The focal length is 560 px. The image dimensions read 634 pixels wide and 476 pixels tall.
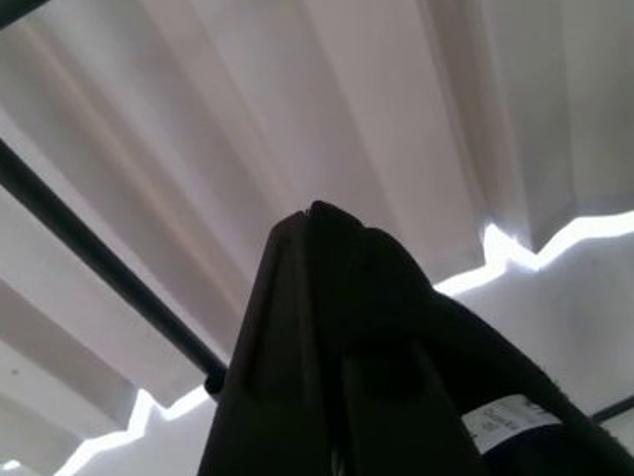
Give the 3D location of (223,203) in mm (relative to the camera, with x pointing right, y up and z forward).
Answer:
(-164, 59, 940)

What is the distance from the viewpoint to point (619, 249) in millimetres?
1243

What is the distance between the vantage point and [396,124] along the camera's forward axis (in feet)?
3.094

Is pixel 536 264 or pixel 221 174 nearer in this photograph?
pixel 221 174

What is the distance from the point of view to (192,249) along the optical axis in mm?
995

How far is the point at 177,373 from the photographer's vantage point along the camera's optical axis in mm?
1233

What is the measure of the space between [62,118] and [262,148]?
1.004 ft

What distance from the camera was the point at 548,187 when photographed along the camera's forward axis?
1.190m

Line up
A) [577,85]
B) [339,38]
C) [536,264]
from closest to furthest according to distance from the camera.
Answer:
[339,38]
[577,85]
[536,264]

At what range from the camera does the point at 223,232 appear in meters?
0.990

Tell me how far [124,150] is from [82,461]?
926mm

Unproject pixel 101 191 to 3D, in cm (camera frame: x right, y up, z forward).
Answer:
(-34.0, 7.3, 83.5)

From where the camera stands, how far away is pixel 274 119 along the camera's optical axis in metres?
0.855

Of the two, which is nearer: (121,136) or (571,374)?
(121,136)

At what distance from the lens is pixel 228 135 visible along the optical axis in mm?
848

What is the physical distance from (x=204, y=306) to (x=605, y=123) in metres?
0.858

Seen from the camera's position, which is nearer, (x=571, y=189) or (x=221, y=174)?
(x=221, y=174)

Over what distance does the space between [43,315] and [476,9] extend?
2.941 ft

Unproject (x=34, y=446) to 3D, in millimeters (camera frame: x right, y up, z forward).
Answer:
(-673, -496, 1242)

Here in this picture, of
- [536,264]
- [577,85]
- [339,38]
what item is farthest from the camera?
[536,264]

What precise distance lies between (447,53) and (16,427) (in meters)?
1.168

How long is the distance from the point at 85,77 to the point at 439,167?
634mm

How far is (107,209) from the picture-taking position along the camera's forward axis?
86.4 centimetres
